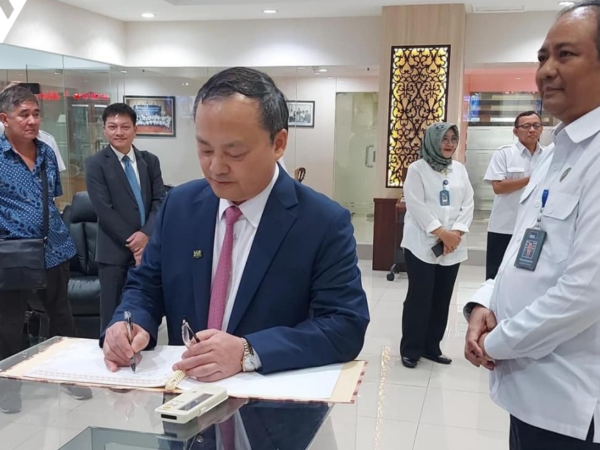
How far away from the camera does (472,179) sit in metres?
8.75

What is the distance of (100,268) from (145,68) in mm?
4844

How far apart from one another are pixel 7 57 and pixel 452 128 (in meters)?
4.53

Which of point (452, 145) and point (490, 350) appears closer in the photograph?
point (490, 350)

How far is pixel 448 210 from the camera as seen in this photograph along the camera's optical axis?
3.92 metres

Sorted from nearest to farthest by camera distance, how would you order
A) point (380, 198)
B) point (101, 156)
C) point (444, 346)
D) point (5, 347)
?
1. point (5, 347)
2. point (101, 156)
3. point (444, 346)
4. point (380, 198)

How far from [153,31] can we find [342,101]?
269cm

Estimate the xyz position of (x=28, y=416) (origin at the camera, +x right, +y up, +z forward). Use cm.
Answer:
(-56, -40, 123)

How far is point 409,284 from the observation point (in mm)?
4021

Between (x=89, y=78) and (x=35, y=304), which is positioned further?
(x=89, y=78)

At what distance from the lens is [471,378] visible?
3.92 meters

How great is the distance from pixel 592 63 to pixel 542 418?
843 mm

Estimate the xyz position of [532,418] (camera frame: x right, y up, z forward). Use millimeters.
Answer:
(566, -471, 1496)

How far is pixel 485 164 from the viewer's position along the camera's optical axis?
874 centimetres

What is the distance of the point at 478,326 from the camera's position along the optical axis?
164 cm

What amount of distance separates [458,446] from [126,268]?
223 cm

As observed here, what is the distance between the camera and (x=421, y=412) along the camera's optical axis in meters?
3.39

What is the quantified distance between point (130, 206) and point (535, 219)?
2.81 m

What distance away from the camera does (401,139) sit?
7.03 metres

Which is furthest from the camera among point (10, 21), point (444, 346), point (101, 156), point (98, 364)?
point (10, 21)

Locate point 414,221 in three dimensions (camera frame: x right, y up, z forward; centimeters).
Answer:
(74, 2, 397)

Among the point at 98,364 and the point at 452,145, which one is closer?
the point at 98,364

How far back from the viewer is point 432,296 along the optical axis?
4.09m
